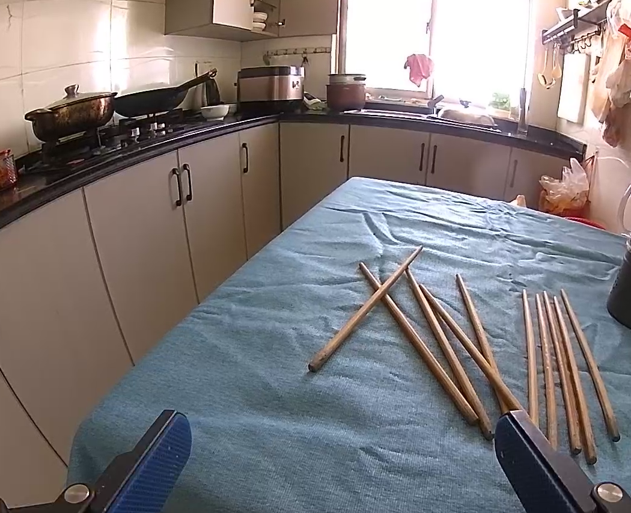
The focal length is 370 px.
Input: Is the blue tablecloth at x=287, y=448 located more distant from the camera compared to point x=250, y=243?
Output: no
Input: Estimate, in the real 3D scene, the distance from point x=546, y=450 to the blue tablecloth at x=287, y=448.
Output: 167 mm
Input: I'd like to know how much farther point x=458, y=47 is than point x=546, y=450 from where the camera is.
Output: 1740 mm
Input: How far is point x=271, y=425 from me, looking through this camera?
Output: 220 mm
Input: In three-dimensional space, how far apart are point x=458, y=47 and point x=420, y=75?
Output: 408 mm
